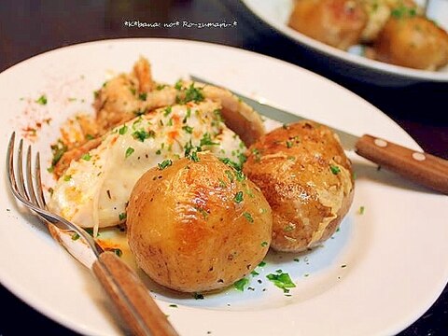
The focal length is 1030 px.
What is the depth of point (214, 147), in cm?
49.4
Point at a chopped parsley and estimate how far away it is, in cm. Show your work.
Position in the image: (281, 281)
Endpoints: (268, 274), (294, 287)
Size in pixels = √((294 − 268)² + (287 − 274)²) = 29 px
True size ≈ 1.3 cm
Distance = focal length × true size ÷ size in pixels = 1030 × 1.3 ÷ 29 = 46.2 cm
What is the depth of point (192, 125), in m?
0.492
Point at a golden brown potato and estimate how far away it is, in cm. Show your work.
Position in the image: (198, 224)
Endpoints: (127, 217), (271, 231)
Size in pixels = √((271 − 127)² + (231 − 217)²) = 145 px
True size ≈ 6.0 cm
Distance = focal length × true size ÷ size in pixels = 1030 × 6.0 ÷ 145 = 42.6 cm
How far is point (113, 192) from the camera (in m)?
0.468
